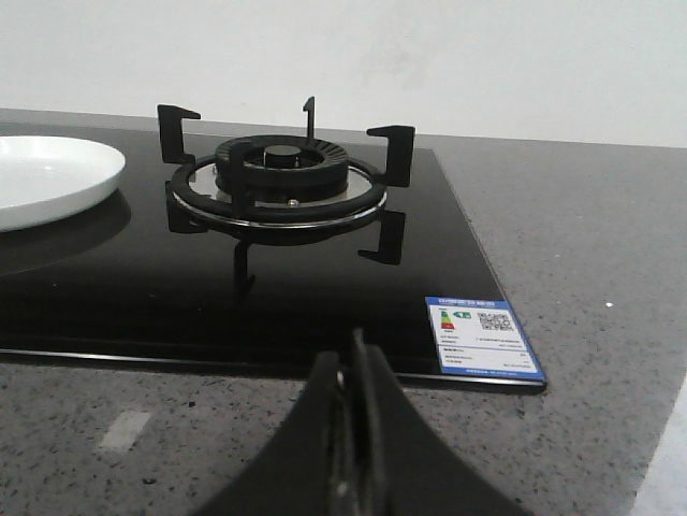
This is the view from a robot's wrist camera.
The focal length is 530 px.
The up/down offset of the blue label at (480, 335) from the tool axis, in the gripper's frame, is 64 mm down.
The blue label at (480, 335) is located 163 mm from the end effector's fingertips.
